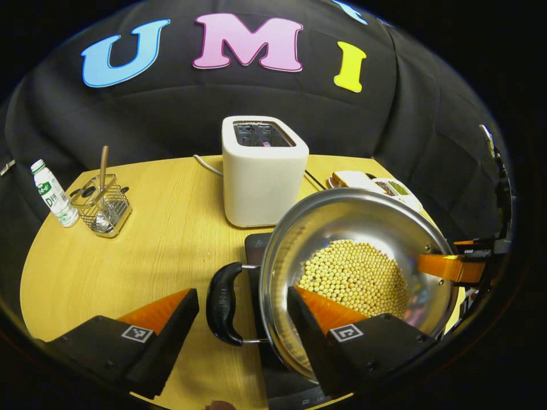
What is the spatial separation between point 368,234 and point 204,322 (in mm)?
284

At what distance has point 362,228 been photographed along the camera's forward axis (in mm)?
264

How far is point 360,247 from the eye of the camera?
258mm

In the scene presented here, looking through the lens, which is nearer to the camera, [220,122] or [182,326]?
[182,326]

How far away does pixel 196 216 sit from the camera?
1.111 feet

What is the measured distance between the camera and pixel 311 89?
566mm

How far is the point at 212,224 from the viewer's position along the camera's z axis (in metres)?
0.330

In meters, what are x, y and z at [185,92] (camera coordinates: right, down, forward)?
(-0.264, -0.420, 0.439)

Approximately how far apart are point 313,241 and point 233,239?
14.3cm

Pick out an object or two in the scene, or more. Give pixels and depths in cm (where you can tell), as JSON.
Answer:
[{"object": "single toaster", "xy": [264, 169], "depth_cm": 24.1}, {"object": "steel pot", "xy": [356, 273], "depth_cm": 22.6}, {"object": "induction cooktop", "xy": [256, 246]}]

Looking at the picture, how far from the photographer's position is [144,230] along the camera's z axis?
290 mm

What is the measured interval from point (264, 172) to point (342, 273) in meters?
0.188

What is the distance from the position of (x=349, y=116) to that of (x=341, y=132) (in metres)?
0.102

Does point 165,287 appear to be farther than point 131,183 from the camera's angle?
No

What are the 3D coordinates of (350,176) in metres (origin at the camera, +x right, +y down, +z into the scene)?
(0.190, -0.078, 0.422)

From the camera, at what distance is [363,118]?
0.734 metres

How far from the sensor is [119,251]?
241mm

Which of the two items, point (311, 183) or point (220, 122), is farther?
point (220, 122)
